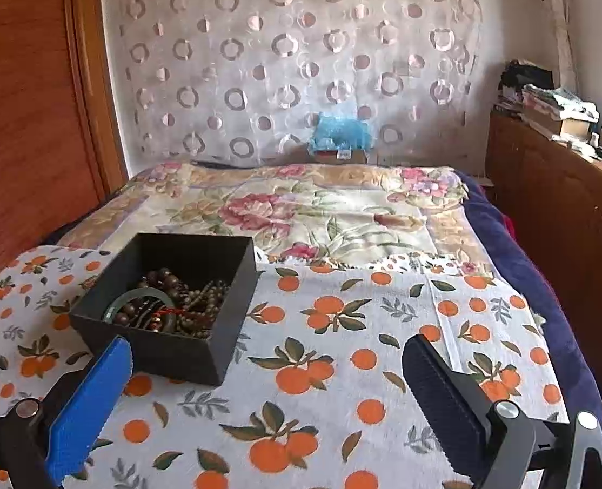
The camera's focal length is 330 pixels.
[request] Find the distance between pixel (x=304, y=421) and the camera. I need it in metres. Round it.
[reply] 0.21 metres.
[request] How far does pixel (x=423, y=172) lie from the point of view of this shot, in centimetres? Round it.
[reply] 132 centimetres.
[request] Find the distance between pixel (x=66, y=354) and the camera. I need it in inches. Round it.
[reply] 10 inches.
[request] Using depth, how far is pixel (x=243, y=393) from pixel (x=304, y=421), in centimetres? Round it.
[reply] 5 centimetres.
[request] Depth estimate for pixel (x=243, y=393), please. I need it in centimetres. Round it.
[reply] 23 centimetres.
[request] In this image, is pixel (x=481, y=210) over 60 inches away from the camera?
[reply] No.
